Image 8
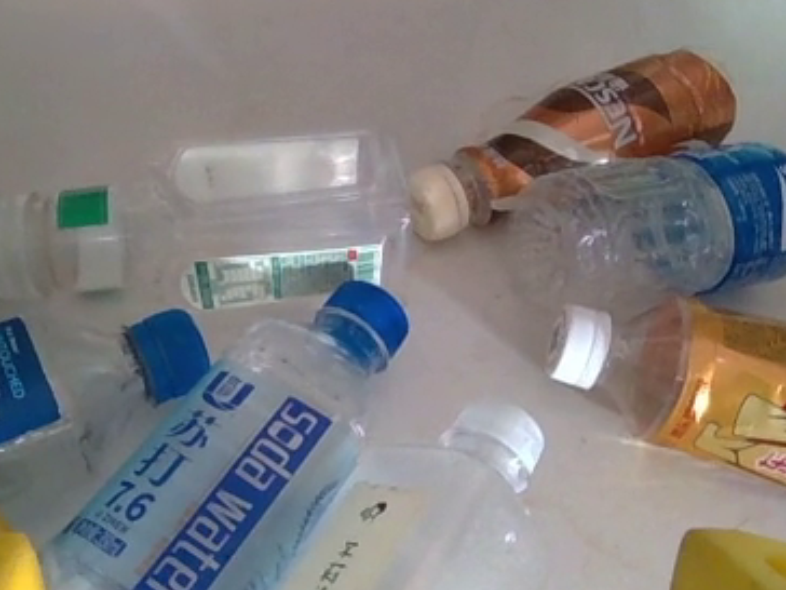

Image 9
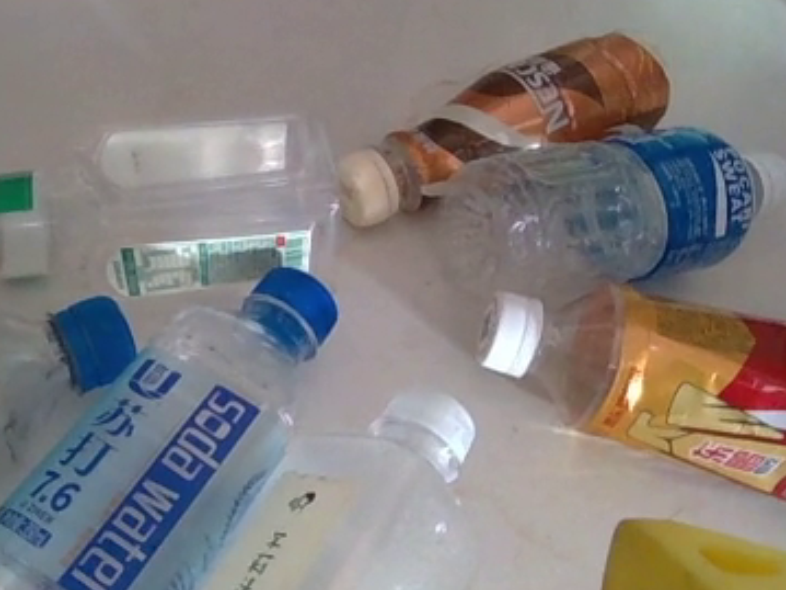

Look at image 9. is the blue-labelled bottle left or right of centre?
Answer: left
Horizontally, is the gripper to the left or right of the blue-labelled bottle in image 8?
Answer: right
